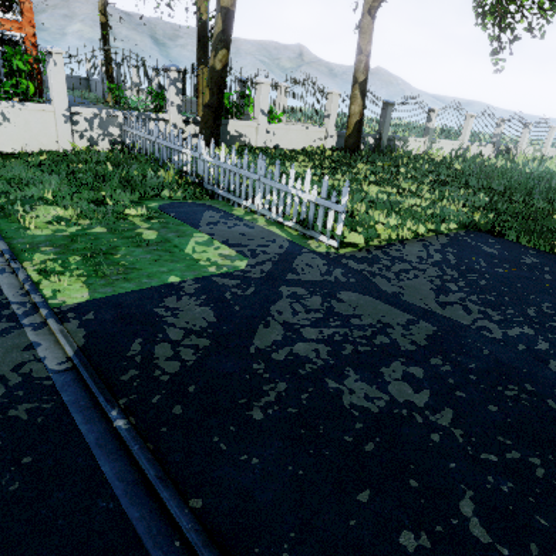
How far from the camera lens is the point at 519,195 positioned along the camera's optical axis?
42.6 ft

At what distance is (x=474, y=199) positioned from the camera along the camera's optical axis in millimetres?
11509

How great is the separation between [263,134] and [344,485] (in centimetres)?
1586

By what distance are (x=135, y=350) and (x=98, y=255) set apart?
2682mm

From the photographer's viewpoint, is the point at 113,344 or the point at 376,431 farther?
the point at 113,344

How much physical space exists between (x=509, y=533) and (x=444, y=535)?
0.44 metres

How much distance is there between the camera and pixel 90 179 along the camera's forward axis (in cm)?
1055

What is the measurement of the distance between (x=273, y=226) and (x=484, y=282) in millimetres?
3882

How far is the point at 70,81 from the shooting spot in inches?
1589

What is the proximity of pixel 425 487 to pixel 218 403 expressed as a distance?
69.5 inches

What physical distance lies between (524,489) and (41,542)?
3145 millimetres

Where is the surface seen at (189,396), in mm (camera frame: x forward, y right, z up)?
(3816, -742, -1018)

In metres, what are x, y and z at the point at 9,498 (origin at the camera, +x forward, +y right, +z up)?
(2.74, -1.65, -1.37)

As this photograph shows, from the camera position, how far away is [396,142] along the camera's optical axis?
71.4ft

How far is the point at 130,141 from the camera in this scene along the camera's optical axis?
14224 millimetres

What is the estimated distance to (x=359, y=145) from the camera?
57.1ft

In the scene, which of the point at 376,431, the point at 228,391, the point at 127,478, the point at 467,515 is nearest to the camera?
the point at 467,515

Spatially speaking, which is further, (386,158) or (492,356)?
(386,158)

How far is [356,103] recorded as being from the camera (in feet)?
55.3

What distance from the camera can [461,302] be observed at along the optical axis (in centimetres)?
610

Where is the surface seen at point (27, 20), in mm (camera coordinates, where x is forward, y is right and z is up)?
(23931, -11592, 11770)

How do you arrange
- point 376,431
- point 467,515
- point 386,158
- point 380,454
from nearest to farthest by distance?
point 467,515
point 380,454
point 376,431
point 386,158

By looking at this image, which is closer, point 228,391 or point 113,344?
point 228,391
